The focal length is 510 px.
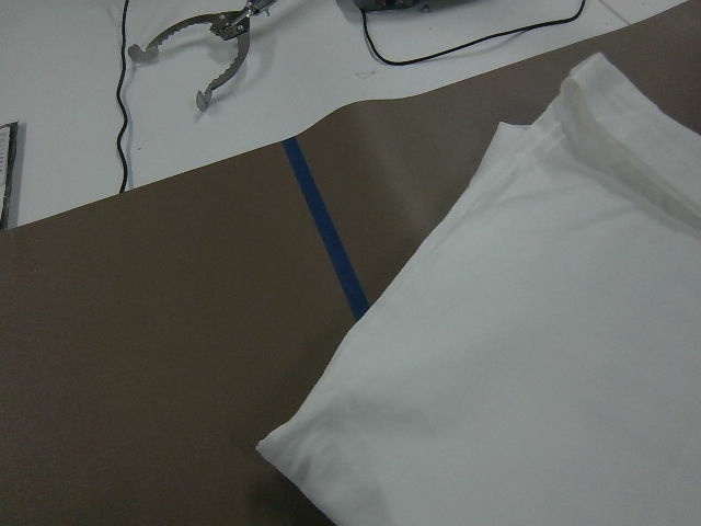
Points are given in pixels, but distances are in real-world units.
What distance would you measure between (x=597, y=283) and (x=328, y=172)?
17.6 centimetres

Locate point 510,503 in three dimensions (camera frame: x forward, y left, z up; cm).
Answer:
(22.1, -6.9, -10.3)

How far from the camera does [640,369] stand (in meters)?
0.247

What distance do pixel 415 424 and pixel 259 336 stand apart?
0.096 meters

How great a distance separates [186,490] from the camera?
23.9cm

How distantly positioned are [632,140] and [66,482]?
0.368 m

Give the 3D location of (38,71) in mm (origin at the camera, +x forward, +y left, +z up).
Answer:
(616, 379, 236)

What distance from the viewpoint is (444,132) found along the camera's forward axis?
34.8 cm

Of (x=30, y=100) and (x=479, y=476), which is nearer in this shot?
(x=479, y=476)

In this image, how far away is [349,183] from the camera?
0.330m

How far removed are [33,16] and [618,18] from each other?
74.0cm

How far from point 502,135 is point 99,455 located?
0.299 m

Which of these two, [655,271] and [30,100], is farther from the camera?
[30,100]

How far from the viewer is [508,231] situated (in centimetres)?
29.9

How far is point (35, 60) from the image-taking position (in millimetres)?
630

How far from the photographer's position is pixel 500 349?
0.855 ft

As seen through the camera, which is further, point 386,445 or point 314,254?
point 314,254

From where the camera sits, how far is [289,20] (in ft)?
2.044

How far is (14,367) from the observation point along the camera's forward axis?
0.283 m

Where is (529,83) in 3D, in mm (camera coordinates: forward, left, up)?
(369, -129, 132)

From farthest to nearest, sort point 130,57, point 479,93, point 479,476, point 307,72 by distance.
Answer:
point 130,57, point 307,72, point 479,93, point 479,476

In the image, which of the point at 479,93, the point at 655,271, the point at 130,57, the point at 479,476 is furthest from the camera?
the point at 130,57

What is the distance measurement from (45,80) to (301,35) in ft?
1.019
